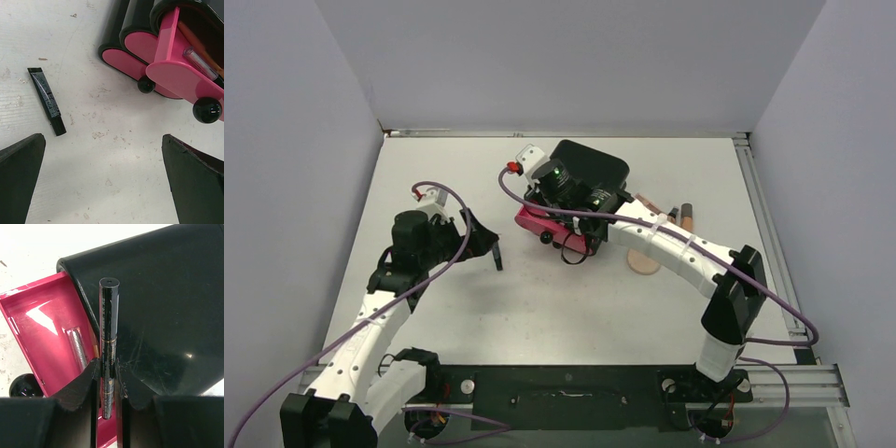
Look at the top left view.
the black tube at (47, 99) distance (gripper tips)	0.146 m.
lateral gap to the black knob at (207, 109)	Right: 0.111 m.
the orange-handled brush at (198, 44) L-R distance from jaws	Right: 0.112 m.
